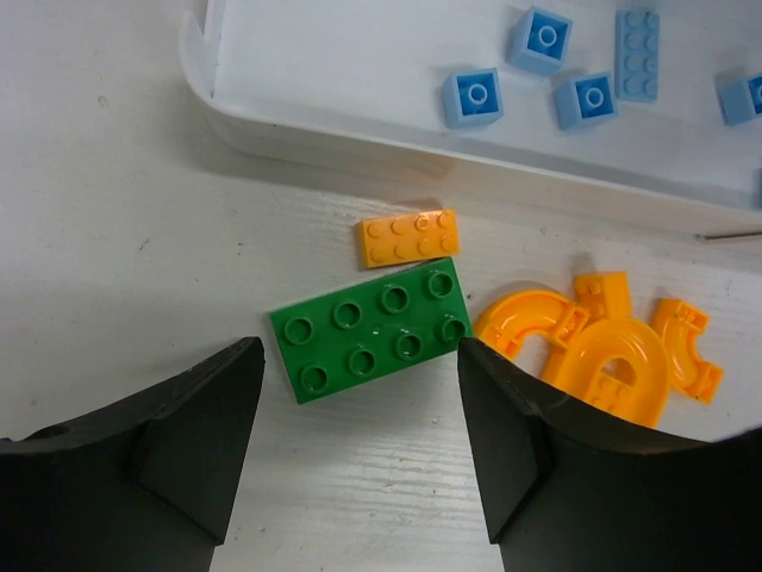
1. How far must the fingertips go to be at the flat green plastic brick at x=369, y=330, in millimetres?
About 4 millimetres straight-line.
